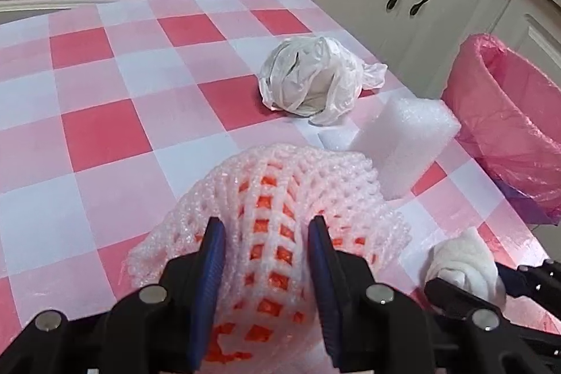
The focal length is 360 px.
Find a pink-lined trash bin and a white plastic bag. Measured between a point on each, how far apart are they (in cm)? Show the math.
Pink-lined trash bin: at (522, 130), depth ≈ 27.9 cm
White plastic bag: at (312, 75), depth ≈ 25.0 cm
Offset across the image ≈ 21.8 cm
Depth offset = 27.9 − 25.0 = 2.9 cm
Distance = √(offset across the image² + depth offset²) = √(21.8² + 2.9²) = 22.0 cm
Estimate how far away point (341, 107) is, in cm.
27.6
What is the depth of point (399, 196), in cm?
26.1
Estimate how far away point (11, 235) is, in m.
0.16
